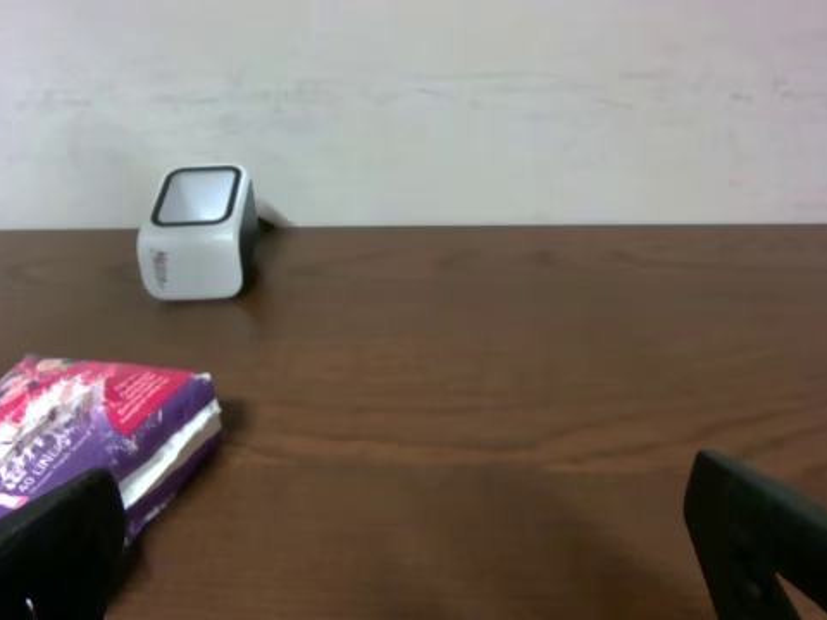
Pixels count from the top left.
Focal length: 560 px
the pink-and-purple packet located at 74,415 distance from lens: 27.5 cm
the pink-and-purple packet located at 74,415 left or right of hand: left
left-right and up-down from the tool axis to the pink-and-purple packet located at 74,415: 15.8 cm to the left and 9.2 cm down
